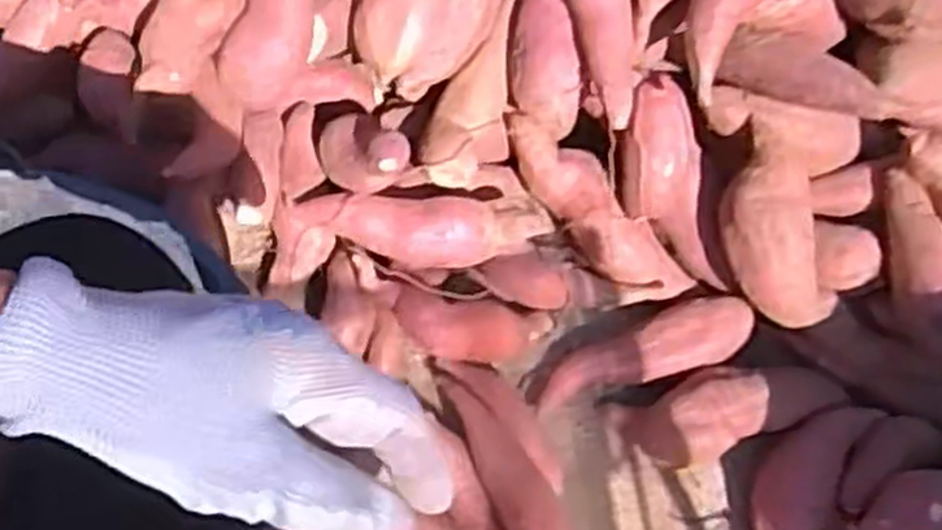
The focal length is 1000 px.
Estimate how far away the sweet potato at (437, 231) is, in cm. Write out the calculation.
Edge pixels: (294, 226), (551, 229)
True size: about 17.2 cm
Size in pixels = sqrt((551 - 294)^2 + (229 - 226)^2) = 257 px
Depth = focal length * true size / size in pixels = 1000 * 17.2 / 257 = 66.9 cm
